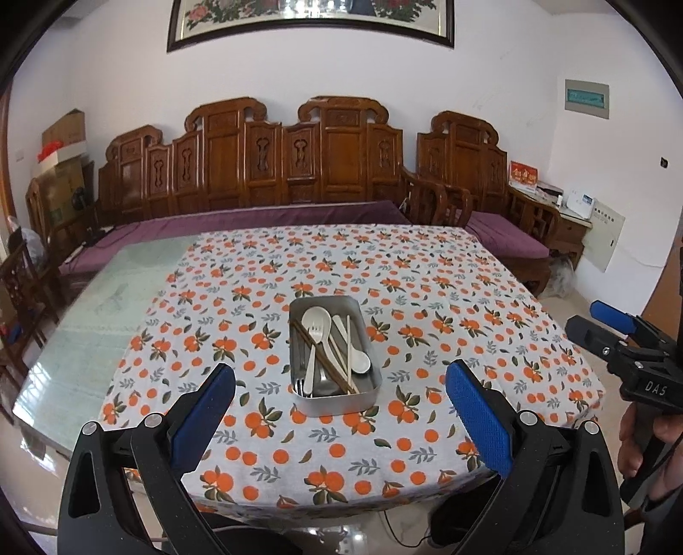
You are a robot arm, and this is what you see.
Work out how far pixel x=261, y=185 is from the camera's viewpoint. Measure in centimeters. 137
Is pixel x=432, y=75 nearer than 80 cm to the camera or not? no
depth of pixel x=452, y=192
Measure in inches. 42
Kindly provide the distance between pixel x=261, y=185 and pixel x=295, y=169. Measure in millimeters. 213
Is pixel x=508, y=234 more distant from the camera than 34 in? yes
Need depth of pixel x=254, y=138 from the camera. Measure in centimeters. 126
